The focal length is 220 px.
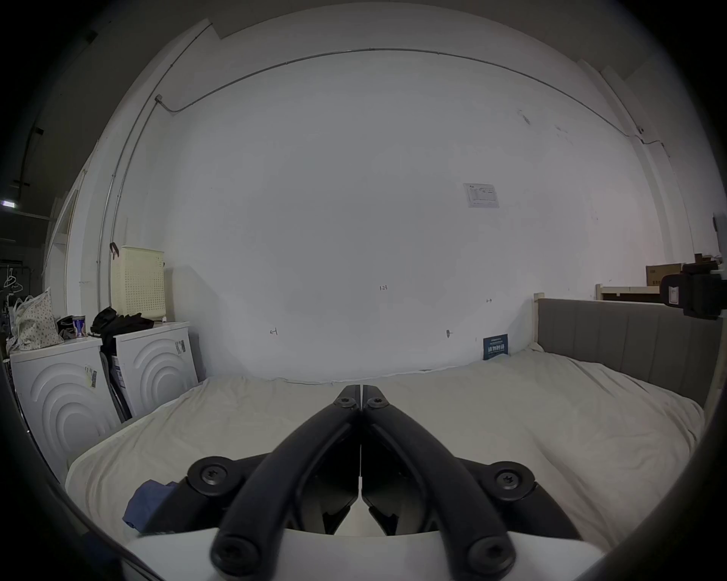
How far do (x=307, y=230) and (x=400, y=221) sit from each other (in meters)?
0.524

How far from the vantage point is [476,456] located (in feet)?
1.289

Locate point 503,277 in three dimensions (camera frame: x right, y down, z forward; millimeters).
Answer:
(833, -85, 1122)

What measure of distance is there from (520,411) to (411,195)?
3.806ft

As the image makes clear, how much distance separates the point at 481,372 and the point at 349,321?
738 millimetres

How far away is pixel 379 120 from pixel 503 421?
5.573ft

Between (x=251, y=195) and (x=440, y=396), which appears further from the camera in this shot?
(x=251, y=195)

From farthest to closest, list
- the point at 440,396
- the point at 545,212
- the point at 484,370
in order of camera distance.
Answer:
the point at 545,212, the point at 484,370, the point at 440,396

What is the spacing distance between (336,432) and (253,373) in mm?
1379

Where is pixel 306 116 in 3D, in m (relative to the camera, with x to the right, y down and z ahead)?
(-0.406, -1.233, 1.153)

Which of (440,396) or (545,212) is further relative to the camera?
(545,212)

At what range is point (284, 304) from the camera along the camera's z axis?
3.838 ft

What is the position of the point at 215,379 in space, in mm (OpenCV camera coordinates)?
(-846, 504, 973)

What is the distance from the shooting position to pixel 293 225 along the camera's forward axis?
45.91 inches

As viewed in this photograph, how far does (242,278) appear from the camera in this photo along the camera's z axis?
46.58 inches

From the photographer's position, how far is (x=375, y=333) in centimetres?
114.7

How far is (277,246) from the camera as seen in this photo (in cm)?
117.1

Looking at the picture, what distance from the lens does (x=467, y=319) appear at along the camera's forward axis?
3.707 feet

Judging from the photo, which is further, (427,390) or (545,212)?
(545,212)

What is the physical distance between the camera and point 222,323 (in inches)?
46.92

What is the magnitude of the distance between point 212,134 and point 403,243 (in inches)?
72.19

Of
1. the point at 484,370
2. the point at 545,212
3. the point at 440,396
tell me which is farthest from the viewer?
the point at 545,212

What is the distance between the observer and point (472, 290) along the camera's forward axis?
113.0 centimetres
